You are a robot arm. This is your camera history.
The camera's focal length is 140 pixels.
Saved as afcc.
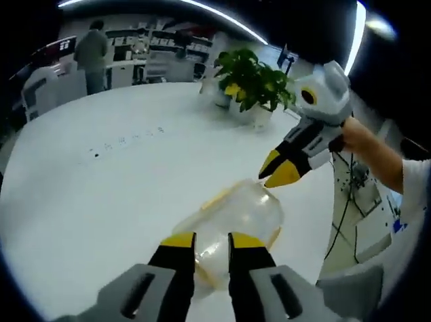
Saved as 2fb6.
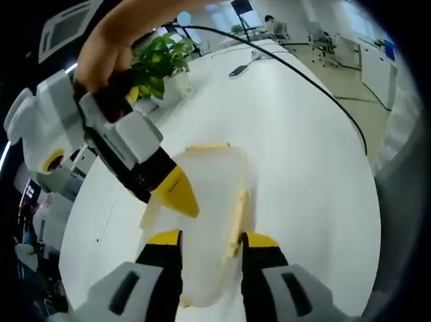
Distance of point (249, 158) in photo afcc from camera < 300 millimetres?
no
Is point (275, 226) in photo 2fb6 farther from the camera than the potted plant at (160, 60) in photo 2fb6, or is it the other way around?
the potted plant at (160, 60) in photo 2fb6
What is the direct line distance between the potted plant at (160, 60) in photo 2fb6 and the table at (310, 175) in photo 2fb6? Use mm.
516 millimetres
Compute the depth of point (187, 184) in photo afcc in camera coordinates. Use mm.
295 millimetres
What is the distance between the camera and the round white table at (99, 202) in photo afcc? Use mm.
197 millimetres
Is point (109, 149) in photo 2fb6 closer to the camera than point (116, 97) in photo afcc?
yes
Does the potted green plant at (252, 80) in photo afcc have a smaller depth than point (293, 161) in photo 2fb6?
no
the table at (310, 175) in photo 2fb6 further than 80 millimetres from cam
yes
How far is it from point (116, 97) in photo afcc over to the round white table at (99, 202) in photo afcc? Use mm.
591 millimetres
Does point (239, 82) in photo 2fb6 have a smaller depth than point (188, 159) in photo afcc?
no
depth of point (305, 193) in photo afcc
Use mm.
389 millimetres
